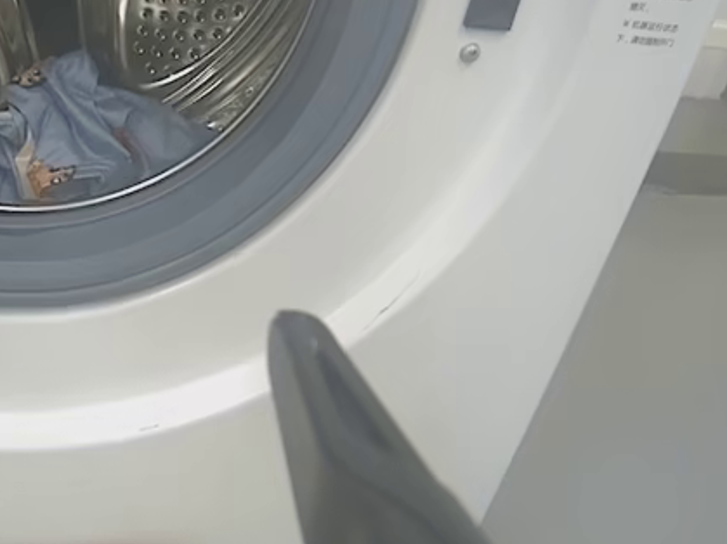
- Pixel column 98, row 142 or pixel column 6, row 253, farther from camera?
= pixel column 98, row 142
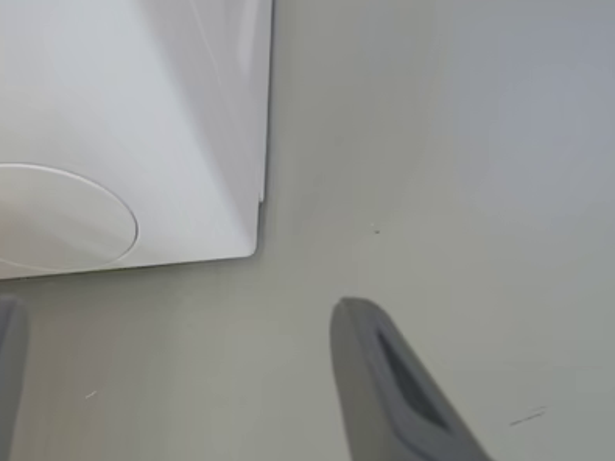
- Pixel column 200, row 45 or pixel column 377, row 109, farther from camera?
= pixel column 377, row 109
